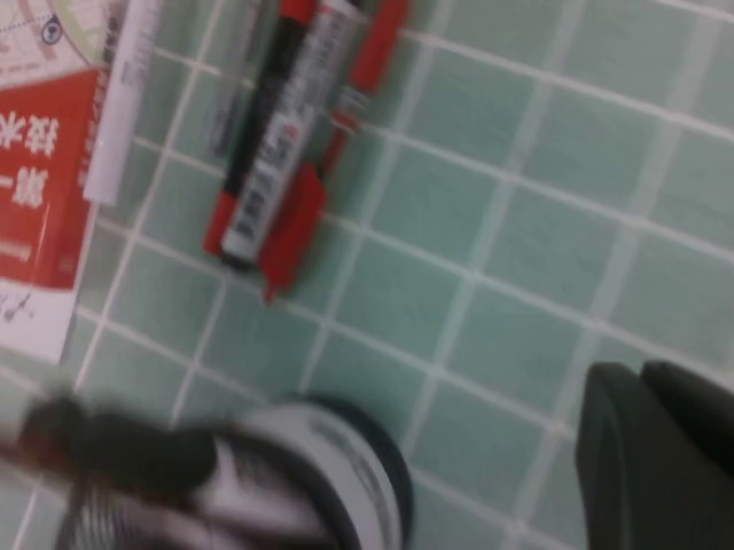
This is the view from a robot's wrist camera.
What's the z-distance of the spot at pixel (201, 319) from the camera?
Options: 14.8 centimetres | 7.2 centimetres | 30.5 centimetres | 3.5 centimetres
30.5 centimetres

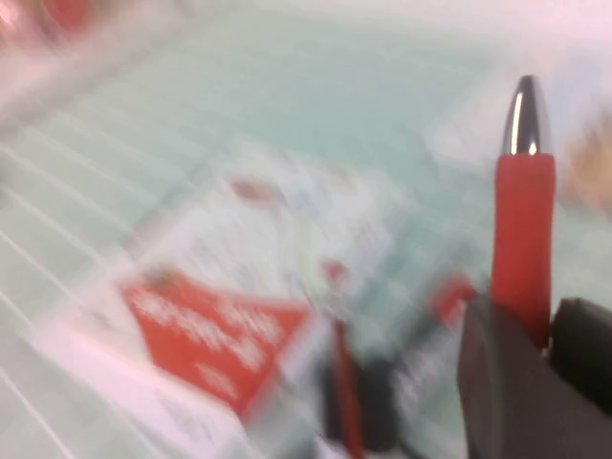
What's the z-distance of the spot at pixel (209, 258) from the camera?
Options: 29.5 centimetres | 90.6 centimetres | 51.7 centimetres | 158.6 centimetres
51.7 centimetres

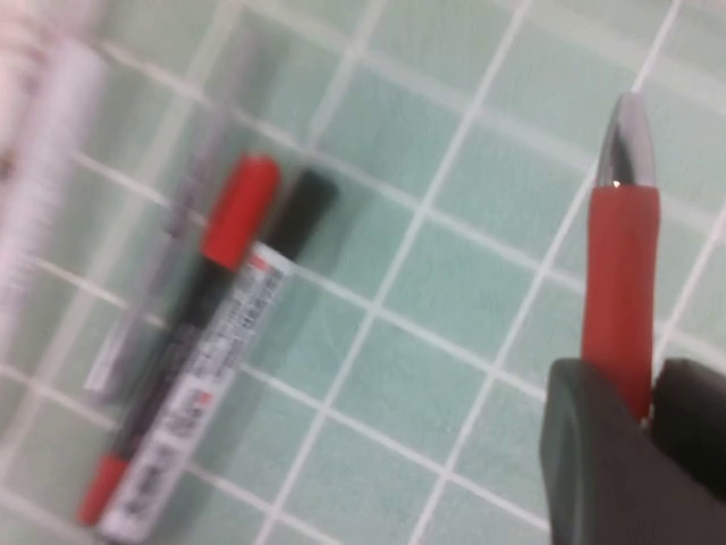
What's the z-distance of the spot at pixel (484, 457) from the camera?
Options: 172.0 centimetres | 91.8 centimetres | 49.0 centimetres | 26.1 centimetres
26.1 centimetres

